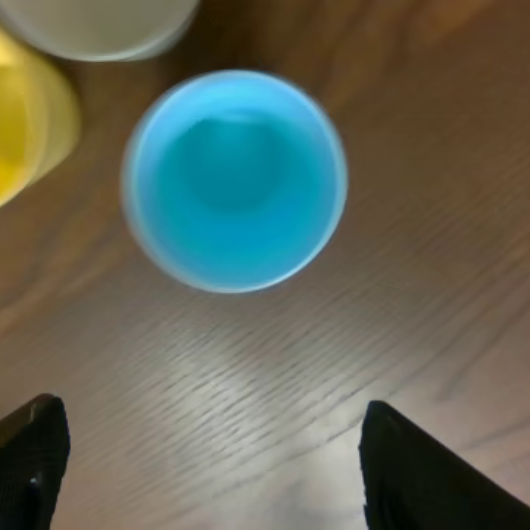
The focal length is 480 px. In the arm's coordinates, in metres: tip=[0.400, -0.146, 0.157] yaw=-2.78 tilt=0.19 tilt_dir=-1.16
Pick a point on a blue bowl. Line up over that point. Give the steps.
Blue bowl: at (236, 161)
Spot straight below the gripper: (212, 252)
Error right in the picture ≈ 0.011 m
Error up in the picture ≈ 0.048 m
Picture right, in the arm's axes = (cos(yaw), sin(yaw)) = (cos(-2.78), sin(-2.78)) = (-0.935, -0.354)
Picture up, in the arm's axes = (-sin(yaw), cos(yaw)) = (0.354, -0.935)
Move = error right × picture right + error up × picture up = 0.011 × (-0.935, -0.354) + 0.048 × (0.354, -0.935) = (0.007, -0.049) m
Target = tip + move = (0.400, -0.146) + (0.007, -0.049) = (0.407, -0.195) m
Length of the move = √(0.007² + (-0.049)²) = 0.049 m
Lined up to begin with (within 0.02 m)? 0.049 ≥ 0.02, so no
